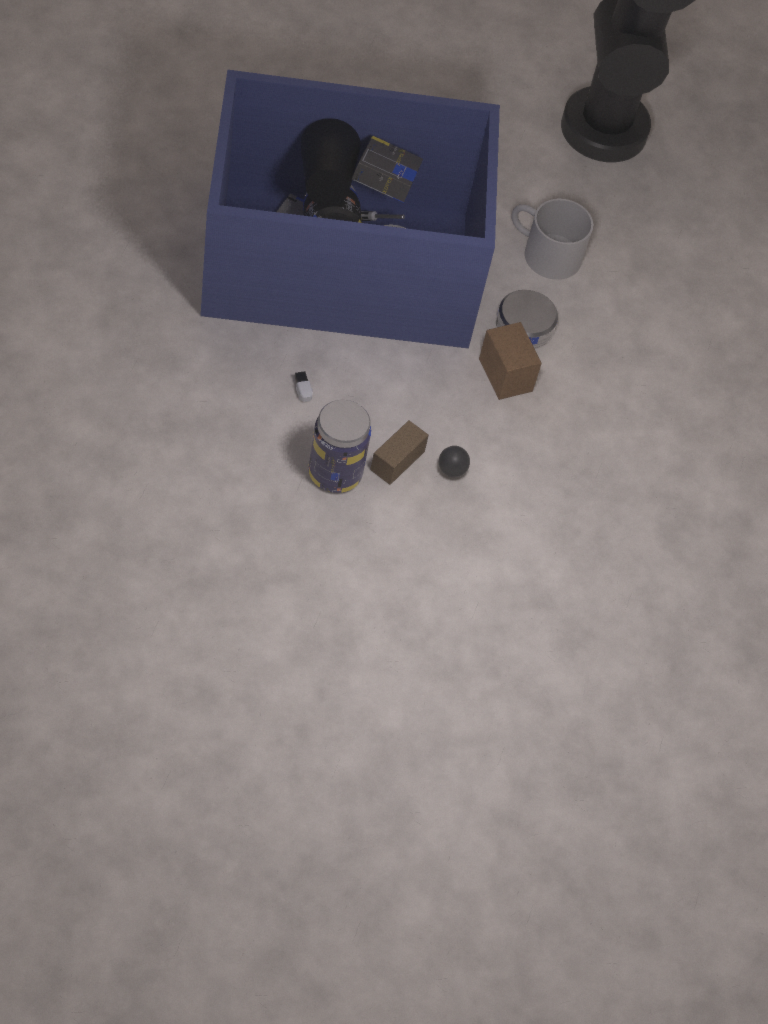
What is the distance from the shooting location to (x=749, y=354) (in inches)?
106.98

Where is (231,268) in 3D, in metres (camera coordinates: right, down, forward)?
(-0.206, -0.329, 2.544)

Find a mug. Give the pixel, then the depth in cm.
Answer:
(555,237), 278.7 cm

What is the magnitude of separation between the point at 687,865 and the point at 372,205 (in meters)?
1.083

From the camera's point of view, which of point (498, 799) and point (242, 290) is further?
point (242, 290)

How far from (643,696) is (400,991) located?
504mm

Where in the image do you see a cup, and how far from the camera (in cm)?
(329, 160), 257.9 cm

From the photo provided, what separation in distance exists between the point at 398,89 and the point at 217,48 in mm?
288

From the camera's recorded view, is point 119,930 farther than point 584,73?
No

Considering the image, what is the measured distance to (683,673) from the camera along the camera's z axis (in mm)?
2421

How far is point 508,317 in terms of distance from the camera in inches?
104.53

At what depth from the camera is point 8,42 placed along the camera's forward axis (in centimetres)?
287.1

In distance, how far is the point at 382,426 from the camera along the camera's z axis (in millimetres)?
2572

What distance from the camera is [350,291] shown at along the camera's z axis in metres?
2.570

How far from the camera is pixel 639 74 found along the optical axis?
2.742 m

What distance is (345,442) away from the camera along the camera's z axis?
2405 millimetres

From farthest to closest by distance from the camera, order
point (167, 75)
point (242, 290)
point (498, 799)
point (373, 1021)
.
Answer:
point (167, 75), point (242, 290), point (498, 799), point (373, 1021)

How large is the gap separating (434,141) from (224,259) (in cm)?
36.7

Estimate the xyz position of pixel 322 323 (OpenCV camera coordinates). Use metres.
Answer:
(-0.086, -0.264, 2.633)
